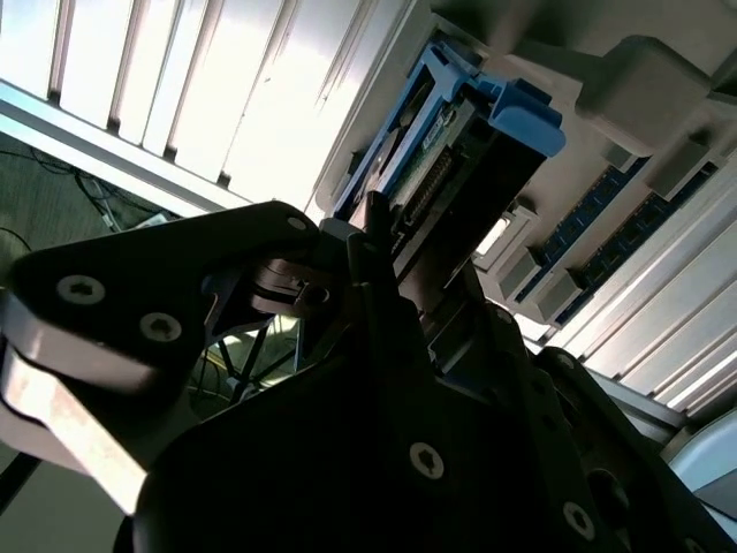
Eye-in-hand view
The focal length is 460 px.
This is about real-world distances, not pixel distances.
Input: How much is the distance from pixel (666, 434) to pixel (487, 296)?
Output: 9.6 in
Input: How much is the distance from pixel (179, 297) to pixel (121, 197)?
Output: 53.2 in
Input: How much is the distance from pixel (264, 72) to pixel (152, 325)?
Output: 9.9 in
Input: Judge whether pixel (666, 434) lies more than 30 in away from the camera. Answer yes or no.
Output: no
